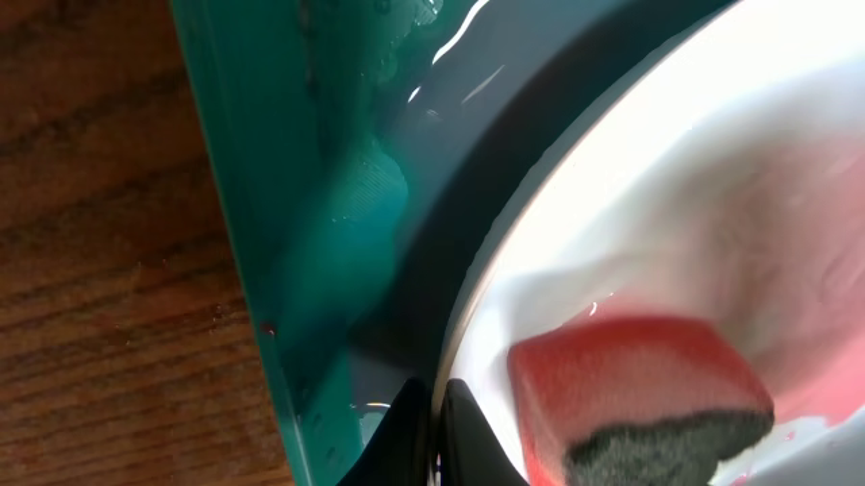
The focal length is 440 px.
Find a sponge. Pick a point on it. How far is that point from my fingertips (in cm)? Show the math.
Where the fingertips would meet: pixel (430, 400), depth ≈ 9.5 cm
Sponge: pixel (635, 392), depth ≈ 9.4 cm
Forward = object depth − fingertip depth = 9.4 − 9.5 = -0.1 cm
Right of the fingertips ≈ 4.4 cm
Down from the fingertips ≈ -0.2 cm
Straight-line distance = √(forward² + right² + down²) = √((-0.1)² + 4.4² + (-0.2)²) = 4.4 cm
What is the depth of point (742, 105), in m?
0.087
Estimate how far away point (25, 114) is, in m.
0.068
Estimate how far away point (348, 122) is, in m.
0.074
